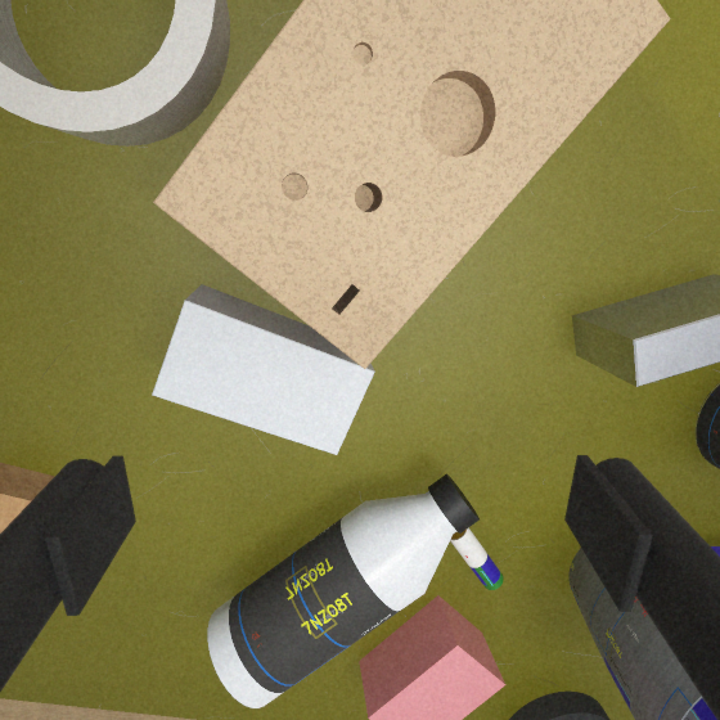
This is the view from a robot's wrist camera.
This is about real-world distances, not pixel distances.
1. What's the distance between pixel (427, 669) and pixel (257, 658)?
Approx. 106mm.
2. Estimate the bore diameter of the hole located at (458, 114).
Approx. 28mm.
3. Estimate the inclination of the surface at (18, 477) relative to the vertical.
Approx. 0°.
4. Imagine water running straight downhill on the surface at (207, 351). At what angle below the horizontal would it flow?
Approx. 0°.
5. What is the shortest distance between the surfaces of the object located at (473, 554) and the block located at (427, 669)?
Approx. 28mm.
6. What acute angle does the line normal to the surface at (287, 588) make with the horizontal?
Approx. 23°.
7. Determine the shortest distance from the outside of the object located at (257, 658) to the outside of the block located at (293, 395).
Approx. 47mm.
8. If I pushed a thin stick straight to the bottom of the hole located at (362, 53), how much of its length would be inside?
Approx. 3mm.
